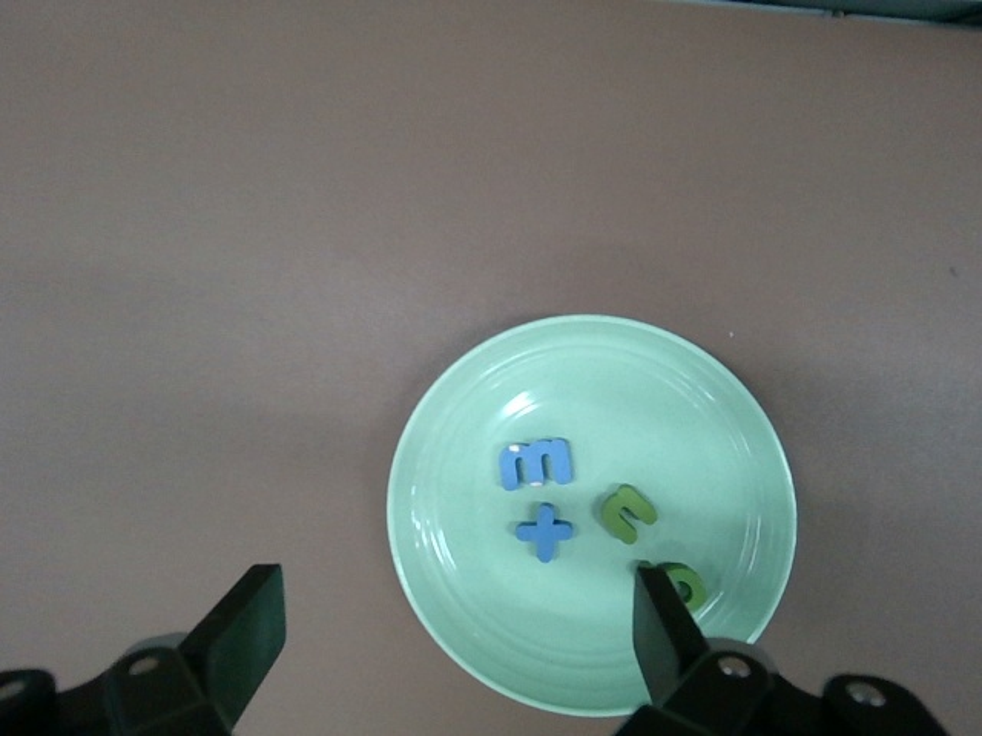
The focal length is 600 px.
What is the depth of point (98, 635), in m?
0.356
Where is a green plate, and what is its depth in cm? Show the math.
Position in the image: (645, 399)
Edges: (415, 614), (760, 407)
Apparent size = √((760 − 415)² + (614 − 407)²) = 402 px
True size ≈ 19.9 cm
Depth = focal length × true size ÷ apparent size = 600 × 19.9 ÷ 402 = 29.7 cm
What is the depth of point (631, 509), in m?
0.305
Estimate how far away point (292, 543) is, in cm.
33.9
